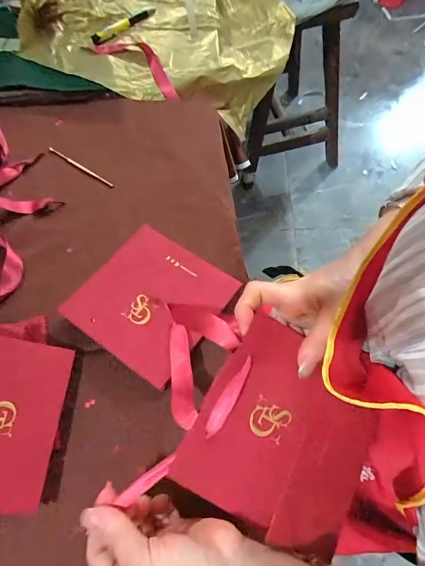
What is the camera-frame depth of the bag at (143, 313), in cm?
36.8
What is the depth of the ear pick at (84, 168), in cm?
46.1
